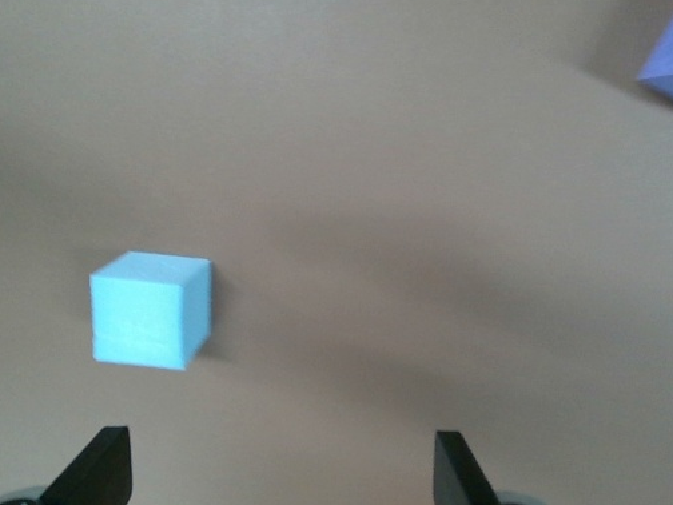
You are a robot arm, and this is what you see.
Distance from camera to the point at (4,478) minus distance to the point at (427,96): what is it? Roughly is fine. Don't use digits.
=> Four inches.
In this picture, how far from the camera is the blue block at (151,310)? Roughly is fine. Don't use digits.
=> Thirteen inches.
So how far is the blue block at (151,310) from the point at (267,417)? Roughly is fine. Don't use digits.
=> Six inches.
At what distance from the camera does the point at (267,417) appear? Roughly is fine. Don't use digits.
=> Sixteen inches.
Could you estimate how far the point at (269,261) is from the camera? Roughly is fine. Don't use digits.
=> Fifteen inches.
